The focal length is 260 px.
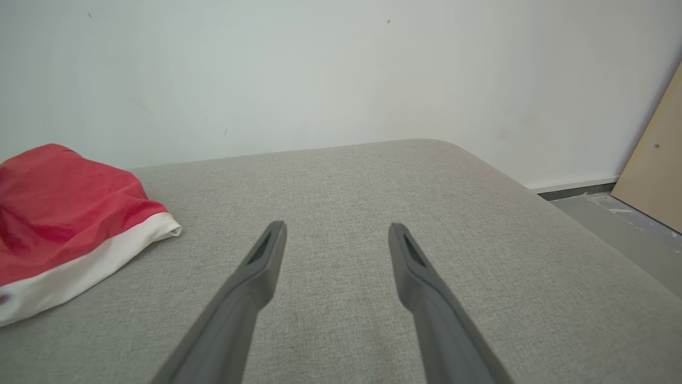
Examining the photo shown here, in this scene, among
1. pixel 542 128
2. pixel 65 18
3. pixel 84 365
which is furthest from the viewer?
pixel 542 128

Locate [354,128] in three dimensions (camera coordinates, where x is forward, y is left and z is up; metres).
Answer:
(0.624, -0.036, 0.146)

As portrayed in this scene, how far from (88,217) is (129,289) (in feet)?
0.264

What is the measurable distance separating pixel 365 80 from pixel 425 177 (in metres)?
0.326

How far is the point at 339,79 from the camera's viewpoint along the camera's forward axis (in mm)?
562

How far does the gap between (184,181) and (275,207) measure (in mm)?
148

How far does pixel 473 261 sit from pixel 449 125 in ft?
1.746

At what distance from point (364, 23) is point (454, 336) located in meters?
0.586

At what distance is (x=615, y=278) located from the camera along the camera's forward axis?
8.10 inches

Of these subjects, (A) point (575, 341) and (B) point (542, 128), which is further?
(B) point (542, 128)

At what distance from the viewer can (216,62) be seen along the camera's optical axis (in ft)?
1.662

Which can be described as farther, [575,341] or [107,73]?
[107,73]

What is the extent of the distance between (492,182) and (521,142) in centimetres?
54.4

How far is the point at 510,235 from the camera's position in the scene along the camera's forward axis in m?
0.249

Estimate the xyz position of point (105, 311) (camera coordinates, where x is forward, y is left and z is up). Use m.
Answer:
(0.182, 0.167, -0.087)

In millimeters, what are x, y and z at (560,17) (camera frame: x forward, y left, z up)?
(588, -520, 405)

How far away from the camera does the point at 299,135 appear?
0.607 meters

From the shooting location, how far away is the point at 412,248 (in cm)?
9.0

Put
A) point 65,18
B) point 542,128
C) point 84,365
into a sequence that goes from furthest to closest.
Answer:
point 542,128
point 65,18
point 84,365

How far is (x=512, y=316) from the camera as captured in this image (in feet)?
0.591

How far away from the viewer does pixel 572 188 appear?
2.907ft

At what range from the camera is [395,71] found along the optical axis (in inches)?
22.68

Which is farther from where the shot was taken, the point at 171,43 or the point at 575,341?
the point at 171,43
